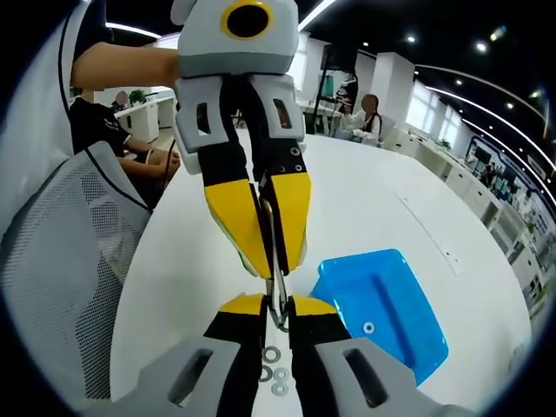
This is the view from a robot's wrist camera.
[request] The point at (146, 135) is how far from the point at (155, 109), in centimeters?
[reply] about 54 cm
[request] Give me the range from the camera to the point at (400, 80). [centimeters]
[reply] about 260 cm
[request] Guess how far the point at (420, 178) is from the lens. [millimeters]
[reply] about 613 mm
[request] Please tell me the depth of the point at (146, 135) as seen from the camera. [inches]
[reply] about 94 in
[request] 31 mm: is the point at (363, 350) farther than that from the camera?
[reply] yes
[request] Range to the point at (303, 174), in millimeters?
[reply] about 91 mm
